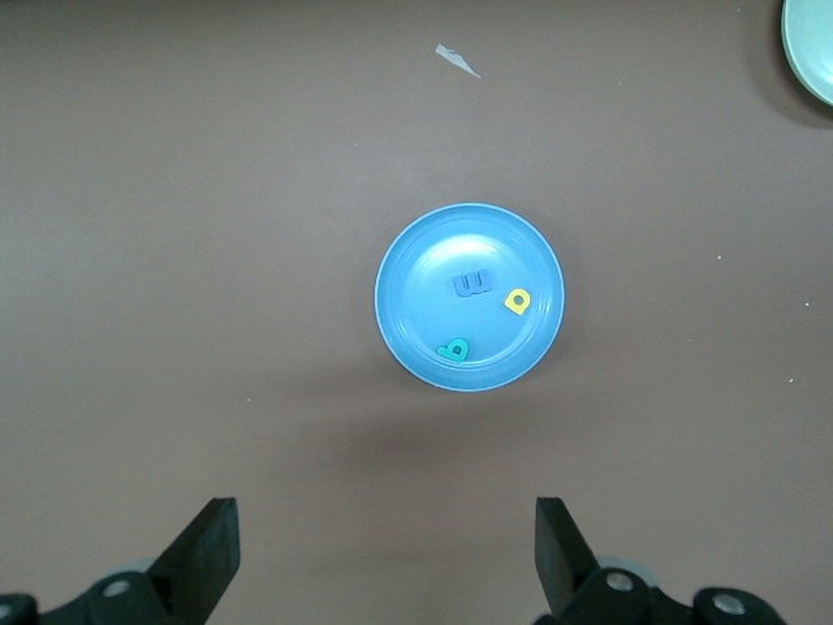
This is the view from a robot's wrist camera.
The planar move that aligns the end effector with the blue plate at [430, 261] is 1 inch right and 4 inches up.
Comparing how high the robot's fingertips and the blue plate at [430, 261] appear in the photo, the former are lower.
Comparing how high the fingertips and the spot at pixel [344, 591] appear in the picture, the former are higher.
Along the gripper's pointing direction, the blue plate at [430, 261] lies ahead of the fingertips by 15 inches.
